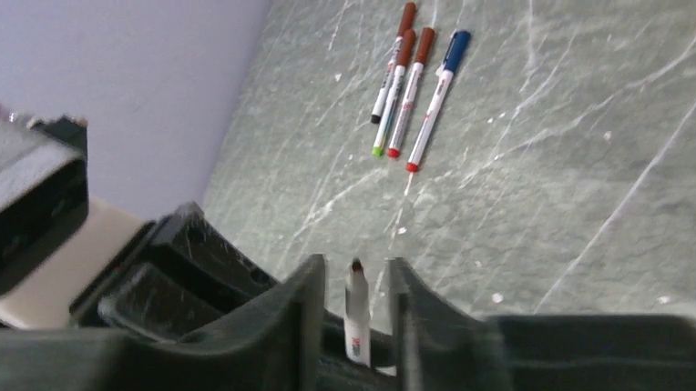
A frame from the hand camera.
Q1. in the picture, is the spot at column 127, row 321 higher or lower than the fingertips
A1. Lower.

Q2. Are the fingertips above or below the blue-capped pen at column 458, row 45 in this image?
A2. Below.

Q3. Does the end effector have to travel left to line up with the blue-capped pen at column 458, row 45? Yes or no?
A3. No.

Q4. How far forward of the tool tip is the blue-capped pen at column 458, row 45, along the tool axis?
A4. 28 centimeters.

